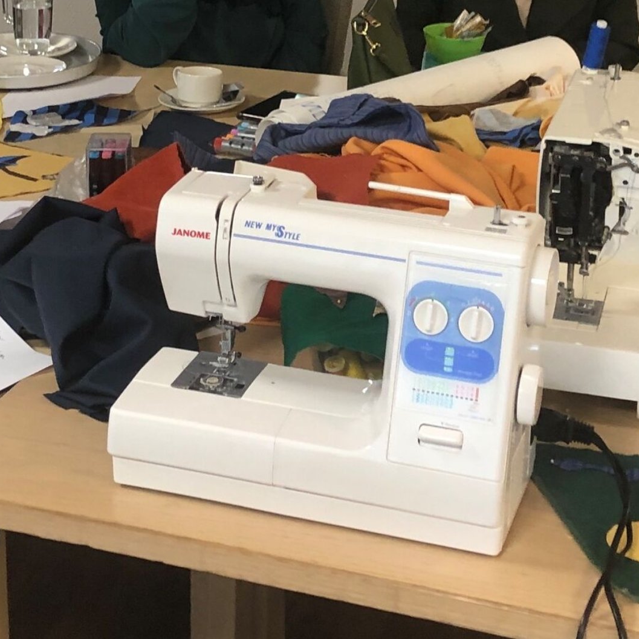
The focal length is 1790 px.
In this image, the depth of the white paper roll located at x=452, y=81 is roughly 8.4 ft.
